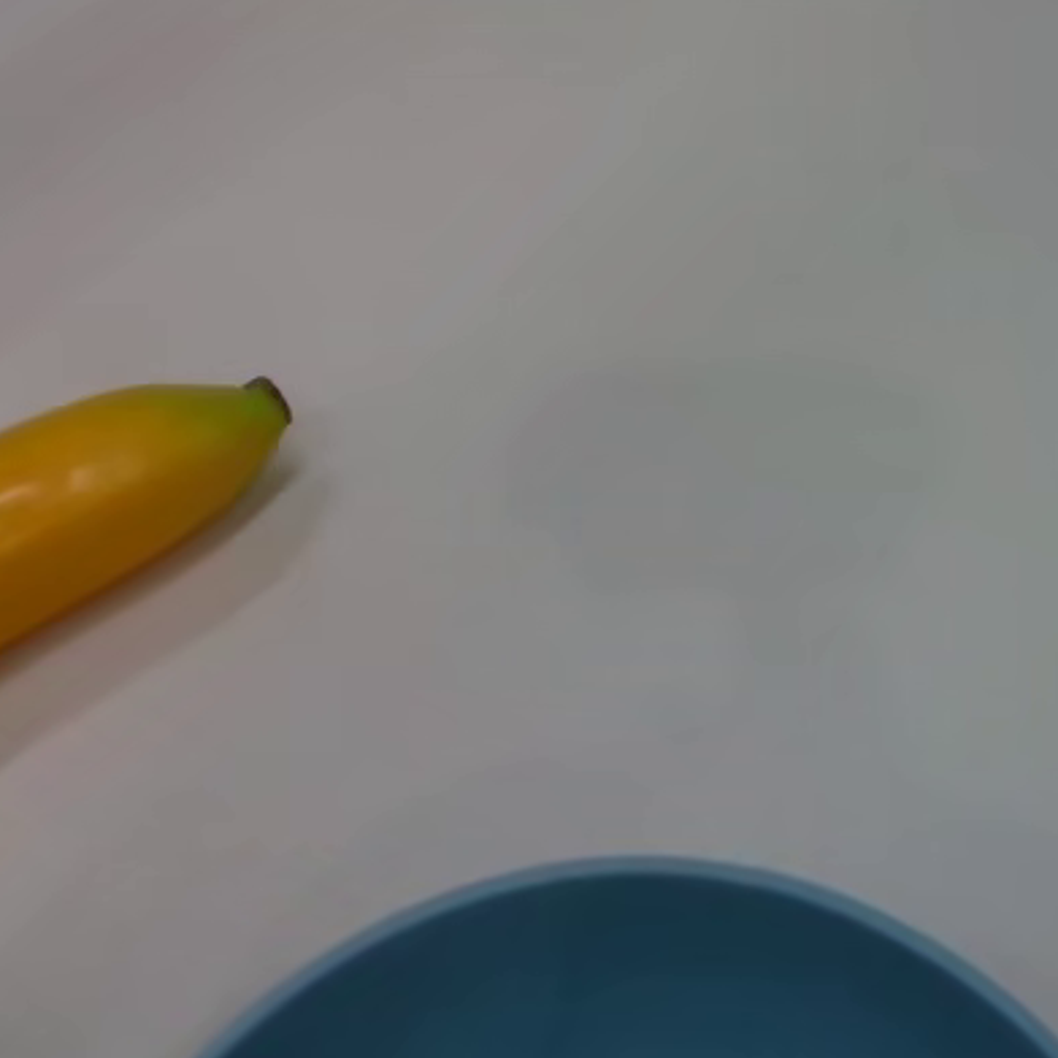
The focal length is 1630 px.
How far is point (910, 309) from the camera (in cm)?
42.1
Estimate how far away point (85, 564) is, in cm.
33.7
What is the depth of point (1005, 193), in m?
0.454
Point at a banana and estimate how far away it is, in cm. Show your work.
Position in the image: (52, 515)
Edge pixels: (3, 431), (104, 591)
Apparent size = √((104 − 3)² + (591 − 431)²) = 189 px
Physical size ≈ 3.9 cm
Depth = focal length × physical size ÷ apparent size = 1630 × 3.9 ÷ 189 = 33.6 cm
